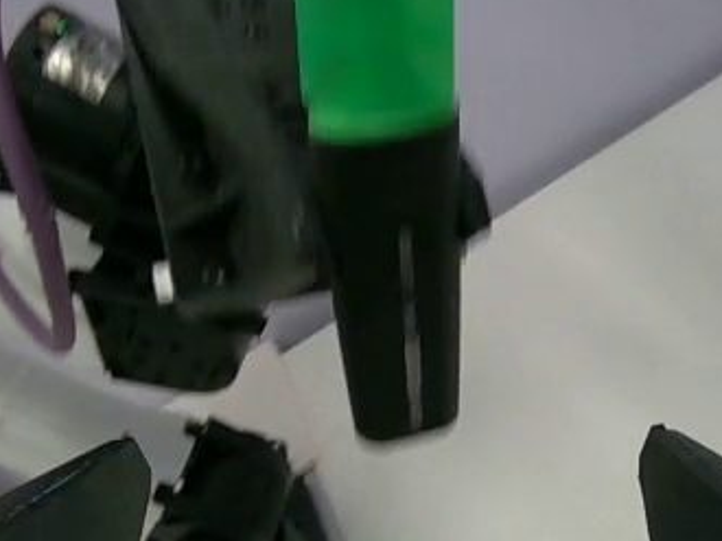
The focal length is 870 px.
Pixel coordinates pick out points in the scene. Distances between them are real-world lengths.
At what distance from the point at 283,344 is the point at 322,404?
115 mm

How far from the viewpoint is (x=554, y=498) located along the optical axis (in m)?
0.537

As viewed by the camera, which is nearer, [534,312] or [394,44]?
[394,44]

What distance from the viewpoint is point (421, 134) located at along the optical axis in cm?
15.1

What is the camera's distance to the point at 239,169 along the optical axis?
7.51 inches

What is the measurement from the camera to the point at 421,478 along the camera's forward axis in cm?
60.4

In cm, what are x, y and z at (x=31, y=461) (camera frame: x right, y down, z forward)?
(-17.5, 10.2, 46.6)

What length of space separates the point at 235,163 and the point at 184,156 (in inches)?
1.24

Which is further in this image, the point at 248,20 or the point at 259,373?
the point at 259,373

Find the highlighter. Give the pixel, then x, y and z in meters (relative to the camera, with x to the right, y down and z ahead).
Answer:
(383, 246), at (0.004, -0.004, 0.162)

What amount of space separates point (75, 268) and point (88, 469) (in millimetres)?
240

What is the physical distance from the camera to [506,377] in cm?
63.6

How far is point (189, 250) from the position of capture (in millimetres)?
225

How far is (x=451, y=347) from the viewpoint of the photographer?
17.7cm

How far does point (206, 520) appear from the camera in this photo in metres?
0.479

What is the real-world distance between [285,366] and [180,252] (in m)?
0.556

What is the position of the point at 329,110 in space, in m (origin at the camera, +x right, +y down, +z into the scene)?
(-0.005, -0.027, 0.149)

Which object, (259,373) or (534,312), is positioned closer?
(534,312)
